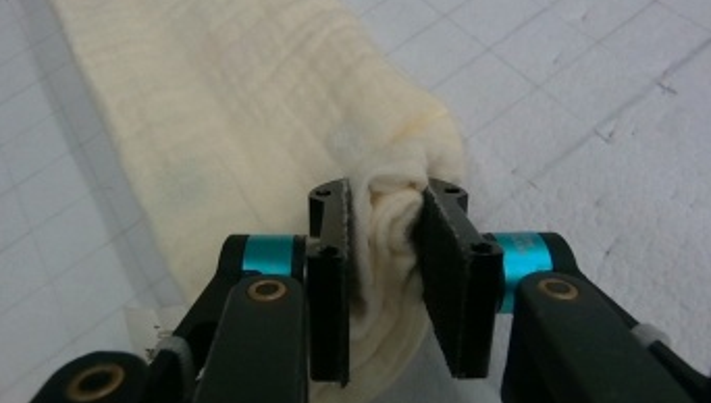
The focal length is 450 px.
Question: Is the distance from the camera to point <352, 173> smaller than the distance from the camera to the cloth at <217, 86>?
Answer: Yes.

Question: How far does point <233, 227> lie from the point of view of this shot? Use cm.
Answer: Around 10.7 centimetres.

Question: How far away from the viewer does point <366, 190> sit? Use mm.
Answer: Around 99 millimetres.

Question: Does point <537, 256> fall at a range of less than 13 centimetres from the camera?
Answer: Yes.

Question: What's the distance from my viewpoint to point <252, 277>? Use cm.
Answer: Around 6.9 centimetres.

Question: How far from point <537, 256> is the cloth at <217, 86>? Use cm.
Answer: Around 10.6 centimetres.

